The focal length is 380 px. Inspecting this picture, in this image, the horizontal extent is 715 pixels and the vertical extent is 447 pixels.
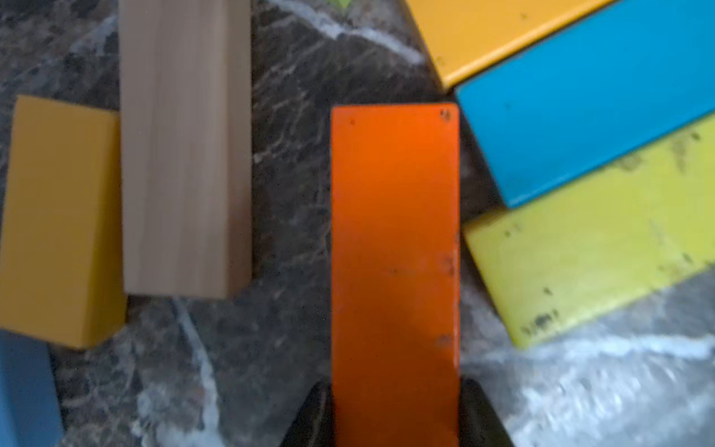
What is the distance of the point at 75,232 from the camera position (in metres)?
0.107

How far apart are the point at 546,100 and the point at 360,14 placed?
2.10 inches

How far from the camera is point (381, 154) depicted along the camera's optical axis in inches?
3.30

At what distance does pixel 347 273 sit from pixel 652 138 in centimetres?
7.3

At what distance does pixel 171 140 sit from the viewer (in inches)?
3.89

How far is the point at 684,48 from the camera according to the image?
0.072 meters

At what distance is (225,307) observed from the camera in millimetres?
118

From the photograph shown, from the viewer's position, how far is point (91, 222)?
0.106m

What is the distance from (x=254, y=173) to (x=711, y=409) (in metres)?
0.135

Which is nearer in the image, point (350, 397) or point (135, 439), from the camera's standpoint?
point (350, 397)

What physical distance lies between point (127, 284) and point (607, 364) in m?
0.128

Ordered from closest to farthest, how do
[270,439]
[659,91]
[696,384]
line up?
[659,91], [696,384], [270,439]

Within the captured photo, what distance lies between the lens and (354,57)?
100 millimetres

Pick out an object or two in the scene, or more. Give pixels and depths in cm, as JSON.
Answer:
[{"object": "orange block", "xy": [394, 235], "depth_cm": 8.5}]

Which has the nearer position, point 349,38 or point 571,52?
point 571,52

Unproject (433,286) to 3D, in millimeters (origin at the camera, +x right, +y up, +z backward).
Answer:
(17, -13, -85)

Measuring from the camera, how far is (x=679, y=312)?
9.3 centimetres

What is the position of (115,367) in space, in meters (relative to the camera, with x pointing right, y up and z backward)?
(-0.073, -0.041, -0.128)
